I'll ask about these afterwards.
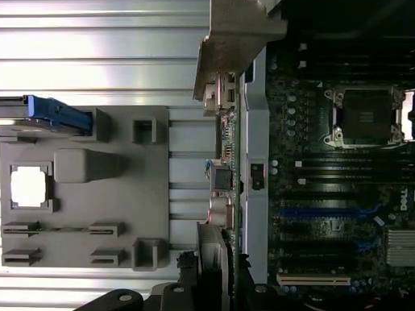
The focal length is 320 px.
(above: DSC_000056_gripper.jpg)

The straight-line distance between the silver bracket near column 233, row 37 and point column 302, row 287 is 35 cm.
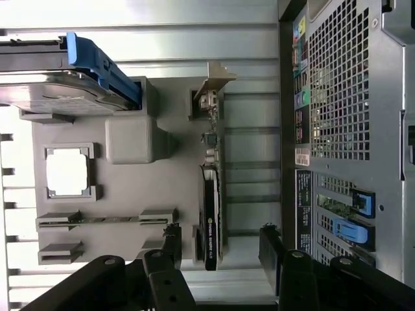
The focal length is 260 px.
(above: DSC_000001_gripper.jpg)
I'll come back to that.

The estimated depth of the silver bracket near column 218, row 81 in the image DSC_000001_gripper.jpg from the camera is 18 cm.
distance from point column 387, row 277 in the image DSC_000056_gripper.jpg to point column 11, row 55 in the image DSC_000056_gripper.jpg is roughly 56 cm
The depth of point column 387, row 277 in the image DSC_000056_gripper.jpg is 39 cm.
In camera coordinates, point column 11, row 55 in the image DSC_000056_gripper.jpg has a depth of 41 cm.
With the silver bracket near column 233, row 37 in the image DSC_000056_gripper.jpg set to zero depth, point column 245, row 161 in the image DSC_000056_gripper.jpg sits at 13 cm.
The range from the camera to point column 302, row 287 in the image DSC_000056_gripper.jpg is 38 cm.
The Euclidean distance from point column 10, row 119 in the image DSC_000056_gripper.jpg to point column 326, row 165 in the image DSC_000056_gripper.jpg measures 34 cm.
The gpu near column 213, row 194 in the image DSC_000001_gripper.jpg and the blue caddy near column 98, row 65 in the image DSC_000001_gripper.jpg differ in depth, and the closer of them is the blue caddy.
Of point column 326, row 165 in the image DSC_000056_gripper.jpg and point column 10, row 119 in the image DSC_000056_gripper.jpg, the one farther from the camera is point column 326, row 165 in the image DSC_000056_gripper.jpg.
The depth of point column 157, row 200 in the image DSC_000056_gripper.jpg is 40 cm.
